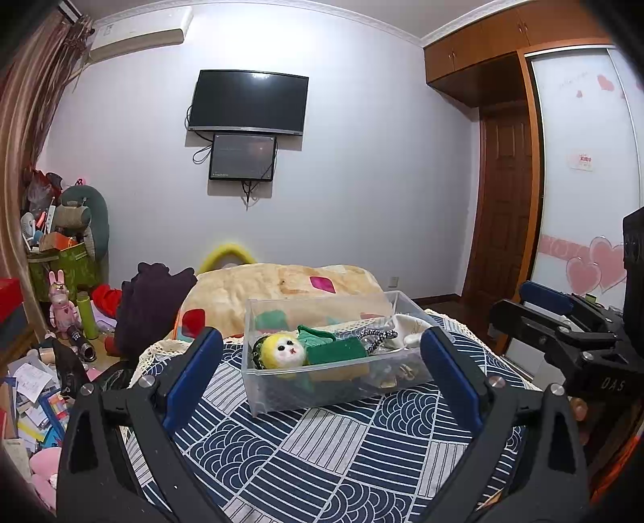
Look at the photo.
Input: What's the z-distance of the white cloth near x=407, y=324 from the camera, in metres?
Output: About 0.319 m
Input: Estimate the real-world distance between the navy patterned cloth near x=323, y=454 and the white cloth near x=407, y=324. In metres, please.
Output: About 0.201 m
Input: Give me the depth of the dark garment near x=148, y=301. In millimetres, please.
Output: About 602 mm
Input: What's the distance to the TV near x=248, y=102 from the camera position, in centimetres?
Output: About 125.7 cm
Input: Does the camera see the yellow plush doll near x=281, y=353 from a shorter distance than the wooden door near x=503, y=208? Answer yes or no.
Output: Yes
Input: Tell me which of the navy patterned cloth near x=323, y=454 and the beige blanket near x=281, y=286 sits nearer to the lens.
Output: The navy patterned cloth
